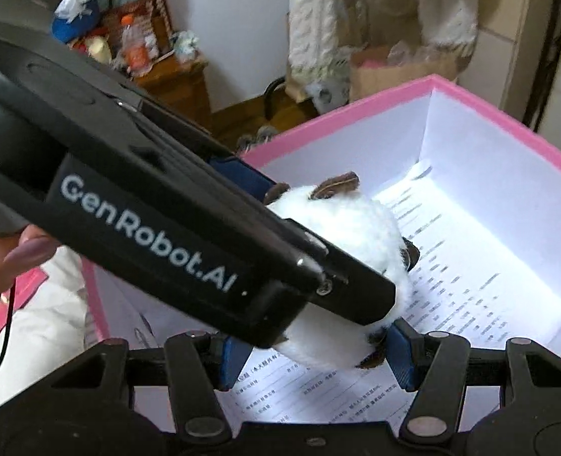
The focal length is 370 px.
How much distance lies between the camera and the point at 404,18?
108.0cm

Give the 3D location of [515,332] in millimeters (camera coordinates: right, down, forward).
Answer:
(174, 78, 232)

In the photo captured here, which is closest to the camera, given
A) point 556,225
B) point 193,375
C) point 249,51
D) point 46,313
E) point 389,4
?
point 193,375

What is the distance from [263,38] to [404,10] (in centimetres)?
56.4

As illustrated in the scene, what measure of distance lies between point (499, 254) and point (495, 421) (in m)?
0.272

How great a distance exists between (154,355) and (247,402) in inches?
6.11

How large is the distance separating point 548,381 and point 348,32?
1.433 m

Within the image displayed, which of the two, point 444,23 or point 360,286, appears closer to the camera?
point 360,286

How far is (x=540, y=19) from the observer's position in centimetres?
77.8

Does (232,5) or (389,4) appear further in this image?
(232,5)

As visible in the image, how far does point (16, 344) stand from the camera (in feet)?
1.714

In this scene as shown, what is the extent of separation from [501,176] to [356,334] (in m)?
0.213

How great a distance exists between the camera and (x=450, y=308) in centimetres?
25.4

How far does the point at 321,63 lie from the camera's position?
0.871m

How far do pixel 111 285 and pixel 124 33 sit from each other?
0.922 meters

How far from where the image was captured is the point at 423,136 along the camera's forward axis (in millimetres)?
321

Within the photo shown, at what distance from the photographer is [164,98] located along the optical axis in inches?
37.66

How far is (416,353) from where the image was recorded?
0.318 feet

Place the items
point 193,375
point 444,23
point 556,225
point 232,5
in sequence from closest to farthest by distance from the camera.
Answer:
point 193,375 → point 556,225 → point 444,23 → point 232,5

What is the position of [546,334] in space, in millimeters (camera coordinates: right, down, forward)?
(200, 81, 225)

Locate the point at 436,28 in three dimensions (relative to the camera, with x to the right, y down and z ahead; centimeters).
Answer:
(44.9, -59.8, 93.0)

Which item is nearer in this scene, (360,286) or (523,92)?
(360,286)

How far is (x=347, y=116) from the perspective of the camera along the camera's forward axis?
0.842ft
